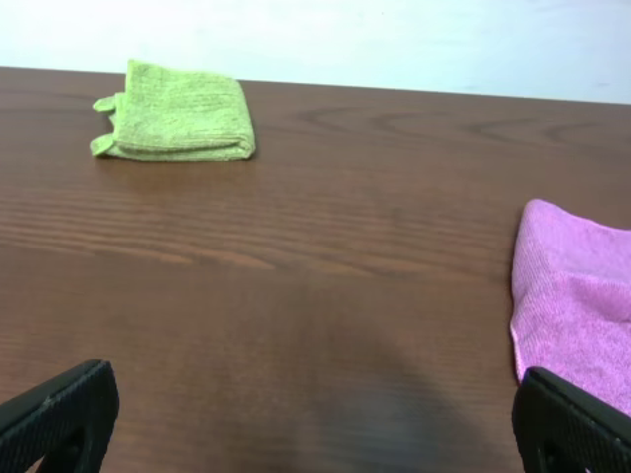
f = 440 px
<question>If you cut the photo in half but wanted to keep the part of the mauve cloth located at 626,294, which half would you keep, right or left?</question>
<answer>right</answer>
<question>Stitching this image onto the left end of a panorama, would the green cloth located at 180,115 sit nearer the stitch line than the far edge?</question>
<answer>no</answer>
